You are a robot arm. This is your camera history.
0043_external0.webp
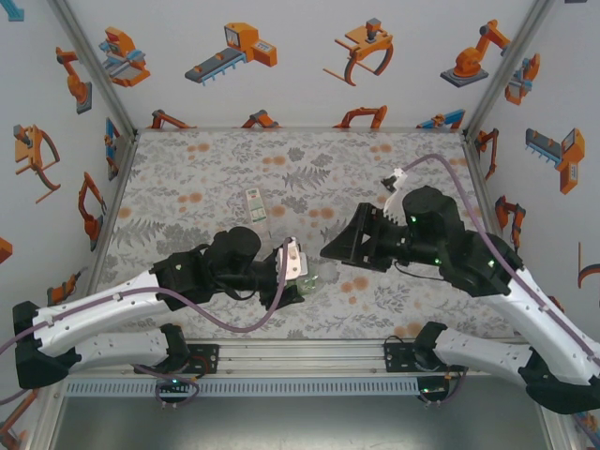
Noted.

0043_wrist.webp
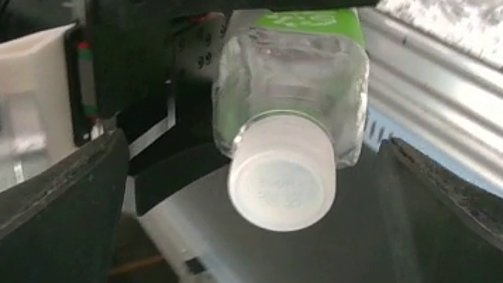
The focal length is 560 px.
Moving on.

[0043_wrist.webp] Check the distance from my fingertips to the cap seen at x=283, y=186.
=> 1.9 cm.
